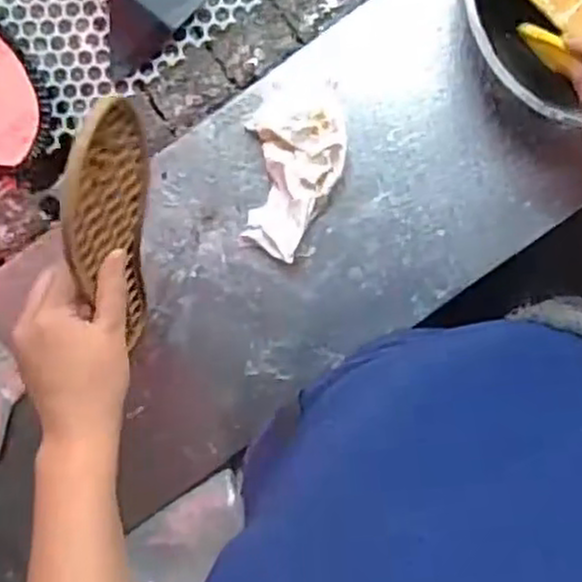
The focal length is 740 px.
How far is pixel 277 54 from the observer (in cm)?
61.5

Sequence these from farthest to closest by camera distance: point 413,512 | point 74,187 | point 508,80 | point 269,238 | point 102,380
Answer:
point 269,238, point 508,80, point 102,380, point 74,187, point 413,512

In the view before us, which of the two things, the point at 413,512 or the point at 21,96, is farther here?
the point at 21,96

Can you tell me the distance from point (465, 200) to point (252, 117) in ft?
0.608

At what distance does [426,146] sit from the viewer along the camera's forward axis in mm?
590

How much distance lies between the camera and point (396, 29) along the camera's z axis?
593mm

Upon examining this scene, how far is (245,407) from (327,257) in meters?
0.139

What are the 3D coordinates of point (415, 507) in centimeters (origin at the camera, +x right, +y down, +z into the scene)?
(4.9, 8.4, 29.7)

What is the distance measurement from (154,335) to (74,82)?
0.221m

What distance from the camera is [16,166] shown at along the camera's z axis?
2.032 feet

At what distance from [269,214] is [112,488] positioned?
238 millimetres

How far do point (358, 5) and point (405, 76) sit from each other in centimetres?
7.7

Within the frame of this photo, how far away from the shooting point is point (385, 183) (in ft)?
1.944

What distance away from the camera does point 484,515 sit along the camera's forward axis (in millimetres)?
290

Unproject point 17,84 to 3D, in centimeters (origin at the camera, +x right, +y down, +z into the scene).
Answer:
(-22.5, -17.1, 60.7)

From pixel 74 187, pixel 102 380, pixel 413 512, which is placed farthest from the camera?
pixel 102 380

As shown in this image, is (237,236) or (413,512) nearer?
(413,512)

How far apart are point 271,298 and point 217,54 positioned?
0.211 meters

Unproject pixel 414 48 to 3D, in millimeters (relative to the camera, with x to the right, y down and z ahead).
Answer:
(101, -199, 589)

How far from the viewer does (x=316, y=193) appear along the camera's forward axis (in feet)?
1.882

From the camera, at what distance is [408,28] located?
23.31 inches

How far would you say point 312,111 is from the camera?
22.11 inches

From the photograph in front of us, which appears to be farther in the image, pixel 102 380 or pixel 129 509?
pixel 129 509
